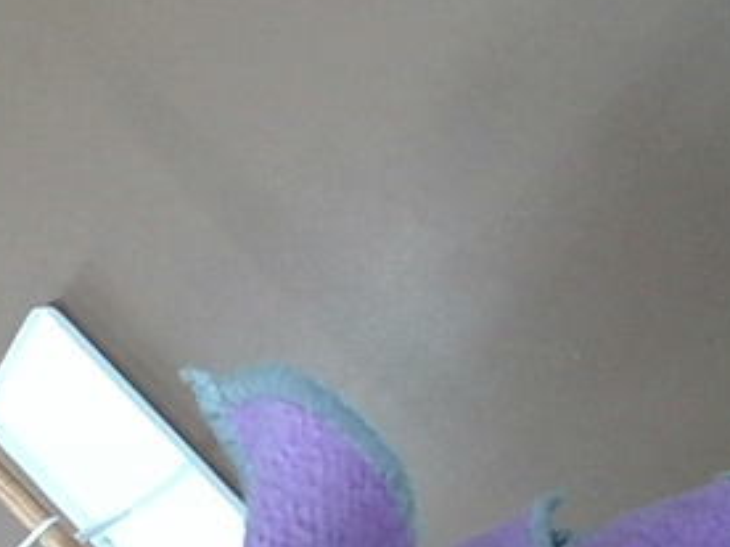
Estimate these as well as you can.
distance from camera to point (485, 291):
49.8 cm
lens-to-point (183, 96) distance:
55.6 cm
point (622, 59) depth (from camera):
45.2 cm
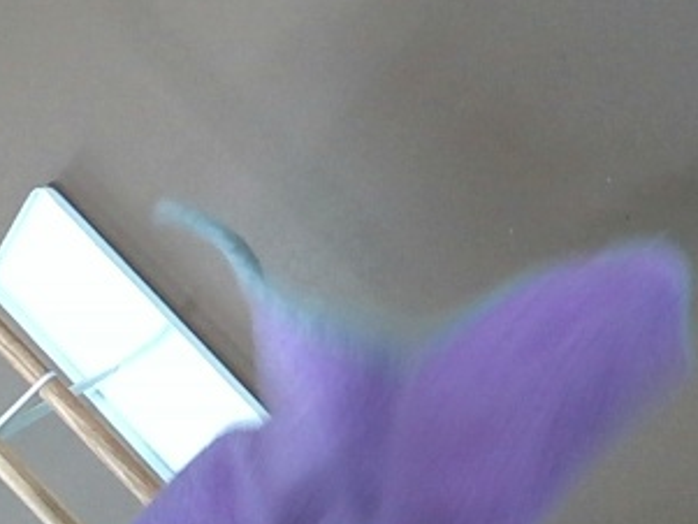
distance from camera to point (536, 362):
22.1 cm
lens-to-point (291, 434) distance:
21.3 cm
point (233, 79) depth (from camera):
53.4 cm
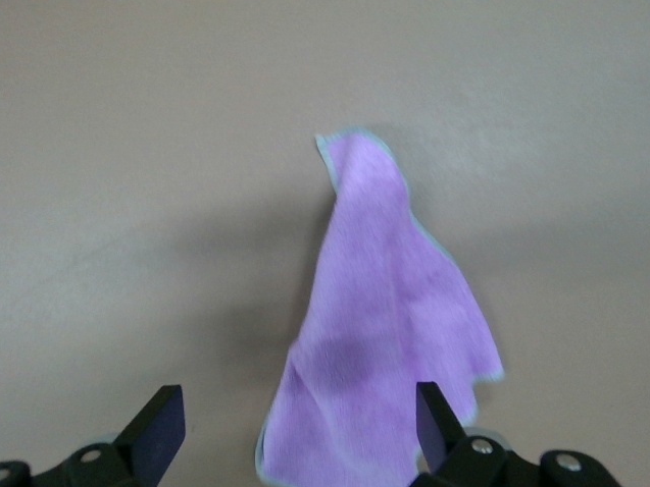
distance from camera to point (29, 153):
28.2 cm
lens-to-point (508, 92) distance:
25.0 cm
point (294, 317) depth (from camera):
27.9 cm
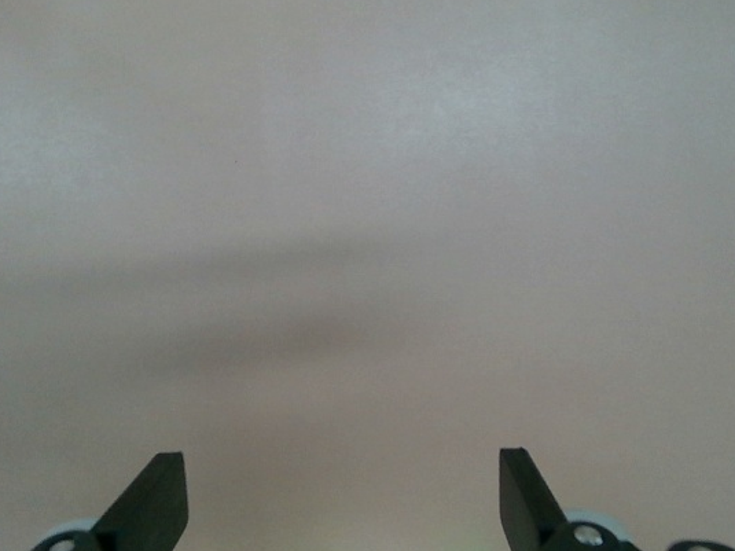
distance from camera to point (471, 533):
69.8 cm
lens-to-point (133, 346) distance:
66.3 cm
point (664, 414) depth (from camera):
65.5 cm
